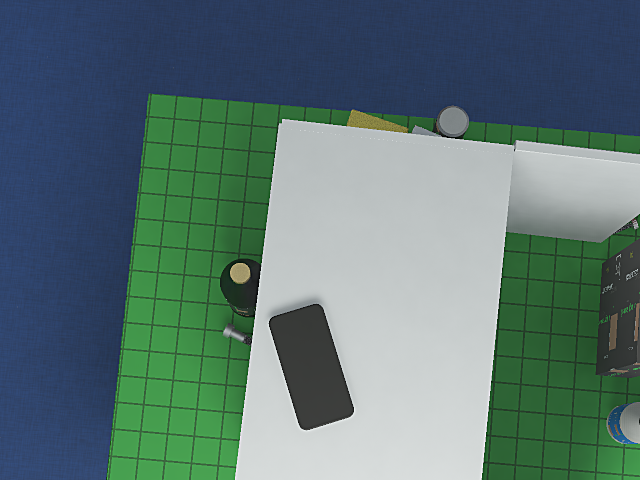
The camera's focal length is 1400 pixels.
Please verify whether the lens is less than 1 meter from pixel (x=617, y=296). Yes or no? no
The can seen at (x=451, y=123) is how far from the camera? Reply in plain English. Depth: 2.30 meters.
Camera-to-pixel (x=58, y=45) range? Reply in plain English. Depth: 3.16 meters.
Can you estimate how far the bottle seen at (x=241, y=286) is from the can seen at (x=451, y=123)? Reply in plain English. 0.46 meters
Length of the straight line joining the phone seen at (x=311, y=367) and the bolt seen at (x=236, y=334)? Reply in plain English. roughly 0.62 meters
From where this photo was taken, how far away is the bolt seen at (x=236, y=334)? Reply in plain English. Close to 2.36 meters.
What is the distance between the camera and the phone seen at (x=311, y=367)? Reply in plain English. The depth is 1.75 meters.
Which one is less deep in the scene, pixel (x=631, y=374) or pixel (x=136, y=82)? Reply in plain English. pixel (x=631, y=374)
